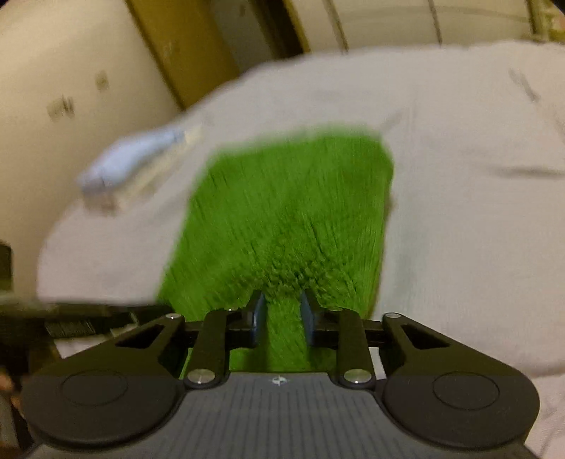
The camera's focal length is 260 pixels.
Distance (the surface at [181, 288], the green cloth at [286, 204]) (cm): 12
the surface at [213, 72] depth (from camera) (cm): 174
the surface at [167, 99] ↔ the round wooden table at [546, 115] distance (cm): No round wooden table in this image
